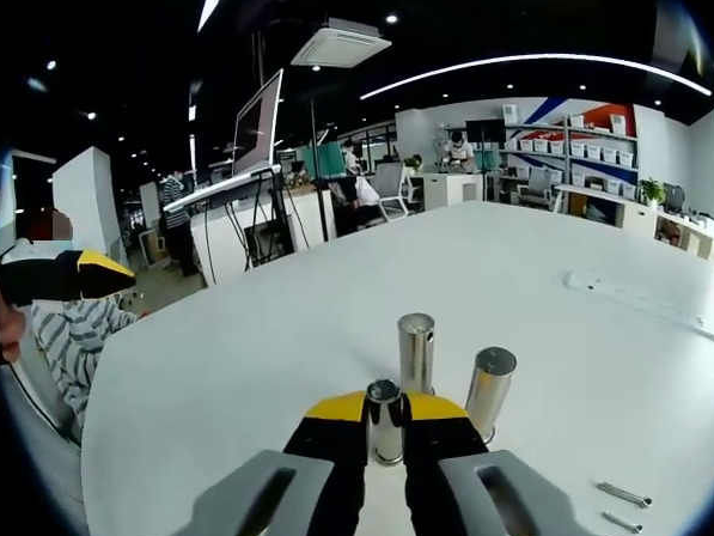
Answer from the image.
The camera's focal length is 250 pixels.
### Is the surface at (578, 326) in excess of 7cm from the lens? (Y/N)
Y

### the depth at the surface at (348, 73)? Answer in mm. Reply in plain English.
In camera coordinates, the surface at (348, 73) has a depth of 3441mm.

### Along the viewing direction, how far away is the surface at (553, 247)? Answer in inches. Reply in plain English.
From the viewpoint of this photo, the surface at (553, 247) is 14.8in away.

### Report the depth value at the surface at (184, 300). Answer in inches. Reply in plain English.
The z-distance from the camera to the surface at (184, 300) is 13.8in.

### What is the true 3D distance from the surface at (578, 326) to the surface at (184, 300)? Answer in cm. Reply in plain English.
The segment joining the surface at (578, 326) and the surface at (184, 300) has a length of 53.9cm.

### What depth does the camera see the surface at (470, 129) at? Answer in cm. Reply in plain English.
The surface at (470, 129) appears at a camera distance of 311.1cm.

